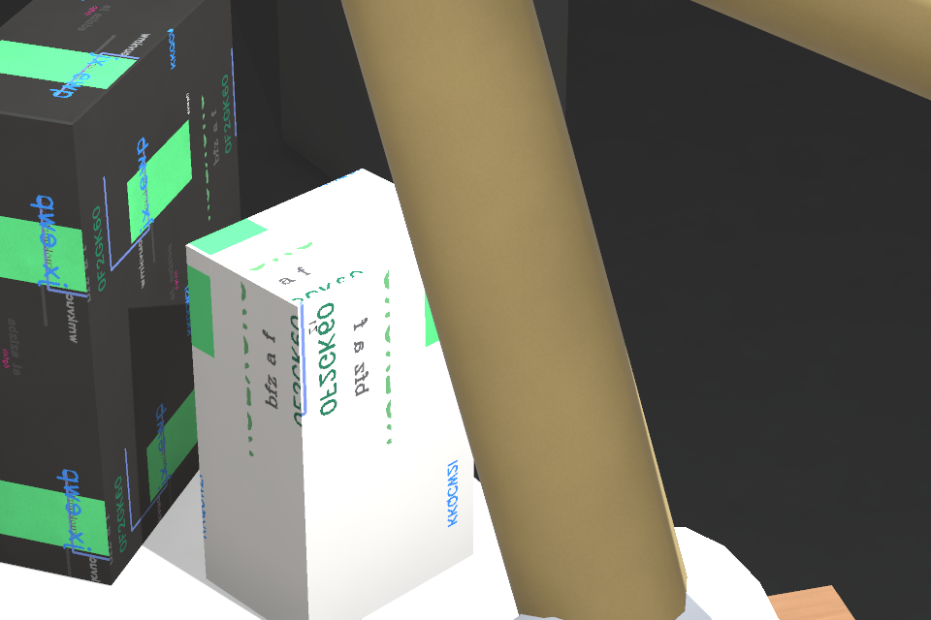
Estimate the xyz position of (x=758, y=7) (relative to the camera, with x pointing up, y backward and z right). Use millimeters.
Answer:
(69, -569, 67)

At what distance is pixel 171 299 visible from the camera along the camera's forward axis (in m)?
1.014

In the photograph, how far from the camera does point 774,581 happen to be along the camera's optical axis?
201.1 cm

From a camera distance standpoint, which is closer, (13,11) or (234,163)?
(234,163)

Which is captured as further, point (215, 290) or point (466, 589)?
point (466, 589)

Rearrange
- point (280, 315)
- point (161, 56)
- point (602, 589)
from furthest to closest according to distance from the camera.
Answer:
1. point (161, 56)
2. point (280, 315)
3. point (602, 589)

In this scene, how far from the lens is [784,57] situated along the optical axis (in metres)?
2.873

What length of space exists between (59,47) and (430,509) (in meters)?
0.230

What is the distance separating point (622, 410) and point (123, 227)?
0.335 m

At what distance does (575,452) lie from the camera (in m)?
0.670

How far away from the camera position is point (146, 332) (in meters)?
0.996

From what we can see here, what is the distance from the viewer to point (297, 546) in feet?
3.115

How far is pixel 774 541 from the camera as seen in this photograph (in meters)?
2.059

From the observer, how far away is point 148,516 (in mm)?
1029

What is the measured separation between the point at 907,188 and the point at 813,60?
1.048 feet

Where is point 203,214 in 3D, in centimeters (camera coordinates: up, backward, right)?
(3.9, -103.2, -10.8)

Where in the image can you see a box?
(324, 409)

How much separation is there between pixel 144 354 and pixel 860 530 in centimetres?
117.9
